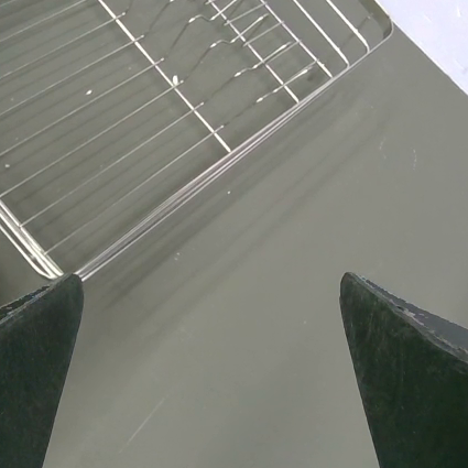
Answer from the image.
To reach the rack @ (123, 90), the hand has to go left.
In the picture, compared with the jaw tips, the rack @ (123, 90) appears higher.
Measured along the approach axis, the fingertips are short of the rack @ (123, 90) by 30.1 cm.
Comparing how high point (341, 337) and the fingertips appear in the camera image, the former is lower.
